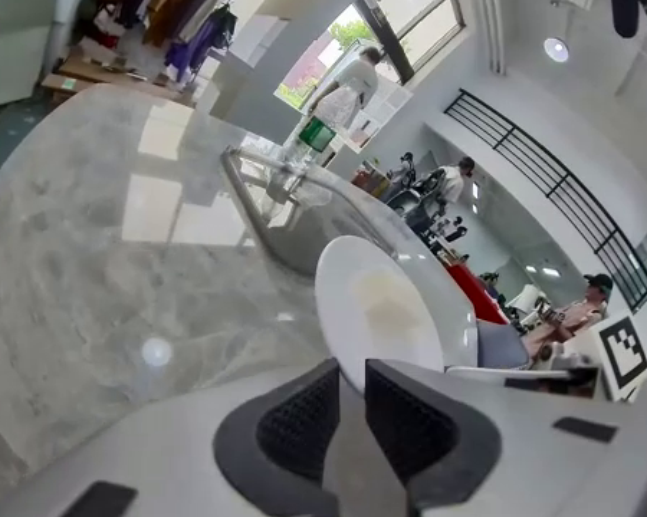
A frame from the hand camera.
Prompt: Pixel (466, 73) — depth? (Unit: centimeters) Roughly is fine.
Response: 326 cm.

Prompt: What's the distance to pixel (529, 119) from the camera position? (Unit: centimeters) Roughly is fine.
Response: 285 cm.

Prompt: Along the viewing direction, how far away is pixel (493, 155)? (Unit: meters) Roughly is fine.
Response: 3.25 m.

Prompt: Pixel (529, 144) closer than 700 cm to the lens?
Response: Yes.

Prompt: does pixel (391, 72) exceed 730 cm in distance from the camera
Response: No.

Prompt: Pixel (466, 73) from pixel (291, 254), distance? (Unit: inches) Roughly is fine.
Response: 237 in.

